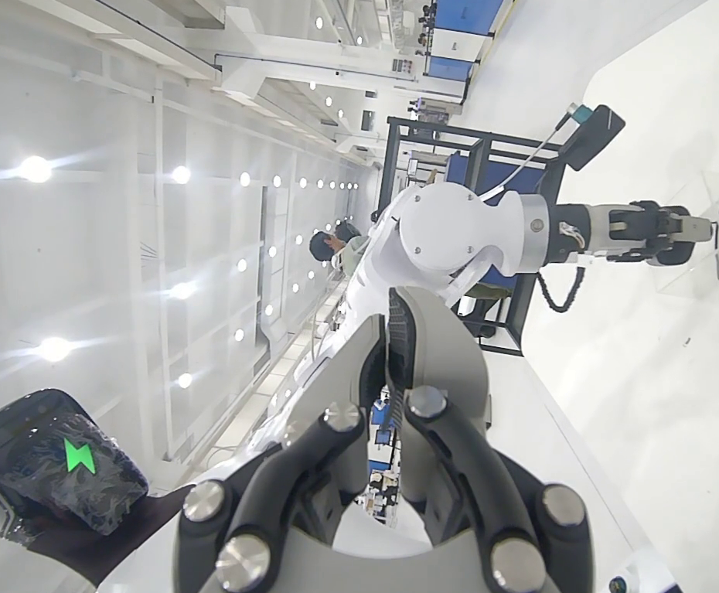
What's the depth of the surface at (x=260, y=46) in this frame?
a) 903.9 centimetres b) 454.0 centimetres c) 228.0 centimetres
b
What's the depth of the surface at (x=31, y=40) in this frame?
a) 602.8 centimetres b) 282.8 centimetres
b
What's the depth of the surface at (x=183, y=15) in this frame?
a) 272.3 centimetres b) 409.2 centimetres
b
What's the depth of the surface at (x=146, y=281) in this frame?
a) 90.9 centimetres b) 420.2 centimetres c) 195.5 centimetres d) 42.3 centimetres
b
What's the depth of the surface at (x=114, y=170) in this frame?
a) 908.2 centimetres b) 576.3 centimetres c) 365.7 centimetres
c
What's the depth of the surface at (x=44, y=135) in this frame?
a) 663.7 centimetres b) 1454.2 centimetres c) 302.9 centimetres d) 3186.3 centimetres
c
